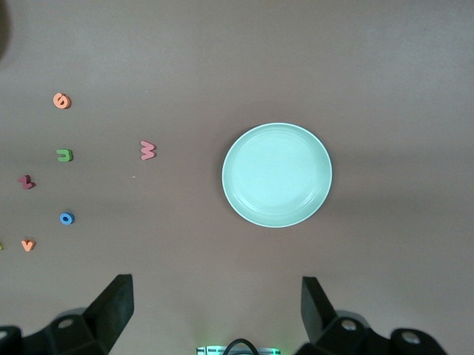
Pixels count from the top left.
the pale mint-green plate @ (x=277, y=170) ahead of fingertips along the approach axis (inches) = 14.8
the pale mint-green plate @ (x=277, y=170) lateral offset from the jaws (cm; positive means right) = 8.6
